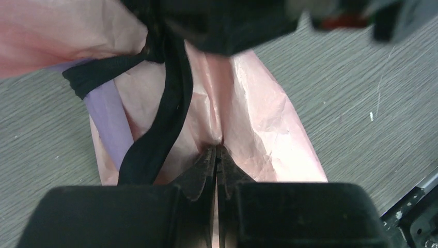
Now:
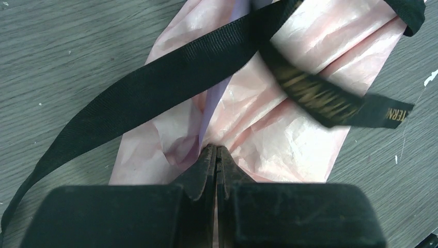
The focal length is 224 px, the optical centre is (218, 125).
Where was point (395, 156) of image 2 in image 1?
[370, 113]
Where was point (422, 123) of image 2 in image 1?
[399, 75]
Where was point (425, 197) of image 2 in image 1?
[406, 152]
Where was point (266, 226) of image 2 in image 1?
on the gripper
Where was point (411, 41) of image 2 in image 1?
out of view
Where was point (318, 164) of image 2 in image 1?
[273, 130]
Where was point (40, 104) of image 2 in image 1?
out of view
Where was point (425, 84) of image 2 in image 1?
hidden
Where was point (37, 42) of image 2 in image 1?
out of view
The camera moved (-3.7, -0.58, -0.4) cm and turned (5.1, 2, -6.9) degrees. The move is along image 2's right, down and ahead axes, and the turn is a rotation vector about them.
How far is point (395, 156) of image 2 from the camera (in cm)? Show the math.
Match in image 1: (370, 113)
Lens distortion: small
Without the rotation = (370, 113) rotated by (-5.1, -2, 6.9) degrees = (358, 150)
Disparity in x = 358 - 395 = -37 px
Pixels from centre = 358 - 218 = 140 px
Depth = (focal length * move right - pixels from centre * move ahead) / disparity = (224 * (-3.7) - 140 * (-0.4)) / (-37) = (-828.8 - (-56)) / (-37) = -772.8 / (-37) = 20.9 cm
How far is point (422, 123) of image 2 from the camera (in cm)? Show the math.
Match in image 1: (399, 75)
Lens distortion: small
Without the rotation = (399, 75) rotated by (-5.1, -2, 6.9) degrees = (388, 117)
Disparity in x = 388 - 422 = -34 px
Pixels from centre = 388 - 218 = 170 px
Depth = (focal length * move right - pixels from centre * move ahead) / disparity = (224 * (-3.7) - 170 * (-0.4)) / (-34) = (-828.8 - (-68)) / (-34) = -760.8 / (-34) = 22.4 cm
